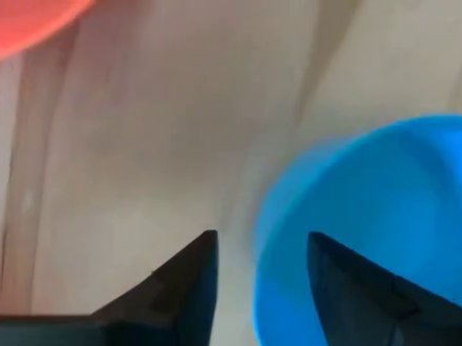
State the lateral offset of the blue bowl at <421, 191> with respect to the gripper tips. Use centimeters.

7.0 cm to the right

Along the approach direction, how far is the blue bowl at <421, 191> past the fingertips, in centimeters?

4.2 cm

